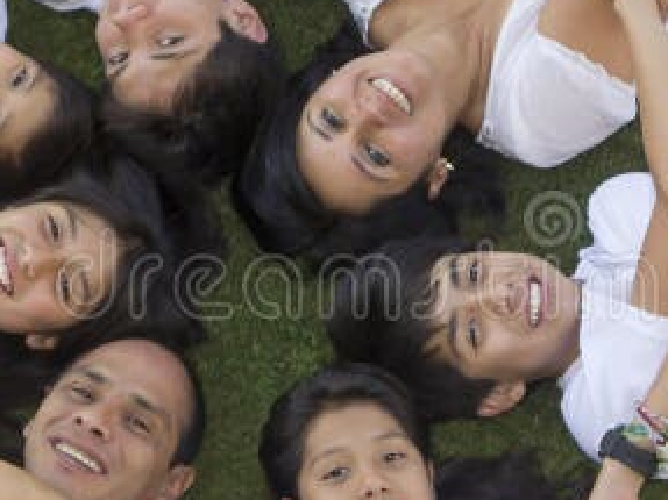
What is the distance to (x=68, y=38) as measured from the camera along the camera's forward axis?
420 centimetres

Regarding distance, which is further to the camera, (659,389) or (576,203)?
(576,203)

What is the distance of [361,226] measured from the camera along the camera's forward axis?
3.77 m

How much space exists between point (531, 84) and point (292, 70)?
2.68 ft

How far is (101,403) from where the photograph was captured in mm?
3525

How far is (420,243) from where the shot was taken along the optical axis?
372 centimetres

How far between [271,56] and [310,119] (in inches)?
11.0

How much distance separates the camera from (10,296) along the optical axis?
354 cm

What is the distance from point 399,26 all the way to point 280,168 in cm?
48

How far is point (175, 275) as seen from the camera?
12.8 ft

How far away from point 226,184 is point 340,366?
2.16 ft

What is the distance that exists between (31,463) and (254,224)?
2.76 feet

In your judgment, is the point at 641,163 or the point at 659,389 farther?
the point at 641,163

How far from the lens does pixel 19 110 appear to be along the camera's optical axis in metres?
3.67

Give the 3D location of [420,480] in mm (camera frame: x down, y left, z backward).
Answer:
(534, -200, -3534)

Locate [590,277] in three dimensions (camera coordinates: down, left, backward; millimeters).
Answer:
(67, -612, -3627)

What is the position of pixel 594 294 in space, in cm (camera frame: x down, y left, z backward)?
(10, -61, -353)

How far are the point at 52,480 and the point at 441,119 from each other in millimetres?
1226

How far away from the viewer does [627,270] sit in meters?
3.55

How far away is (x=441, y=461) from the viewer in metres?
3.91
